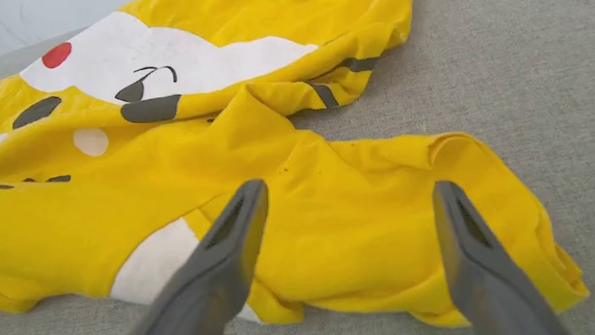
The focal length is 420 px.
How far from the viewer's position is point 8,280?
0.185 metres

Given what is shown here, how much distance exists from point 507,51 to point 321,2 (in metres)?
0.136

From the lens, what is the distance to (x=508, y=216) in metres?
0.128

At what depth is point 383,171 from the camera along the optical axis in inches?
6.38

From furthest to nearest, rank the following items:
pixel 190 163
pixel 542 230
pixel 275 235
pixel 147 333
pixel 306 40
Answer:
1. pixel 306 40
2. pixel 190 163
3. pixel 275 235
4. pixel 542 230
5. pixel 147 333

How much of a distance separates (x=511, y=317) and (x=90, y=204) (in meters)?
0.160

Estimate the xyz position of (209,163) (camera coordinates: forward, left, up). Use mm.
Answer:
(187, 38, 2)

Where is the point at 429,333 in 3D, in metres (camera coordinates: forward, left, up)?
(0.137, -0.043, -0.055)

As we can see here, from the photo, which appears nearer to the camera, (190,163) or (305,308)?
(305,308)

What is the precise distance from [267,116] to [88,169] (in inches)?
3.96

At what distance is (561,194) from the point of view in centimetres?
14.6

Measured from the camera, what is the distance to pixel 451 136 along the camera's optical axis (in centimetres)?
14.6

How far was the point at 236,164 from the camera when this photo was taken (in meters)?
0.183

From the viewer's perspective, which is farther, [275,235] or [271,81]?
[271,81]

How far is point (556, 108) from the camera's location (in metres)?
0.168

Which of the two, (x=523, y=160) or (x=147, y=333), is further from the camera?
(x=523, y=160)

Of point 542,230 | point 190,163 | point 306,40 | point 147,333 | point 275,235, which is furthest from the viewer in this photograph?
point 306,40

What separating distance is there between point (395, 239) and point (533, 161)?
0.071 meters

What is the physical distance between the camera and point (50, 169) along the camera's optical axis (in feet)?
0.763

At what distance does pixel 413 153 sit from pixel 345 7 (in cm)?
14.6

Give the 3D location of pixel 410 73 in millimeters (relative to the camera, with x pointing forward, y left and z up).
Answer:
(210, -58, 49)

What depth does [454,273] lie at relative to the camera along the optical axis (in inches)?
3.31

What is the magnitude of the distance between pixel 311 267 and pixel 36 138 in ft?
0.565
